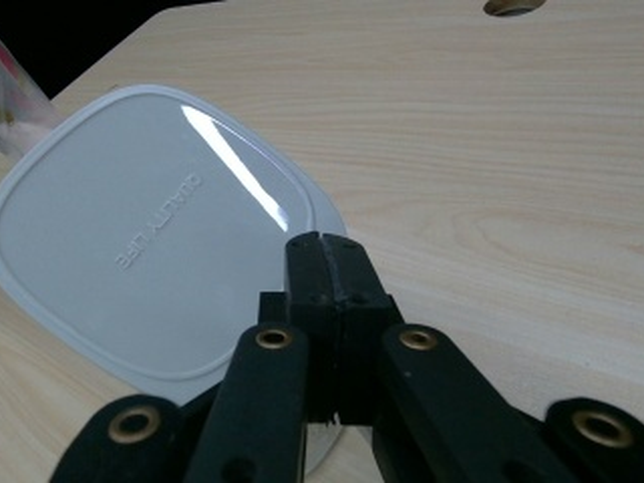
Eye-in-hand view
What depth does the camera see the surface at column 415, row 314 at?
0.230 m.
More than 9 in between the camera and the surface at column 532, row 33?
Yes.
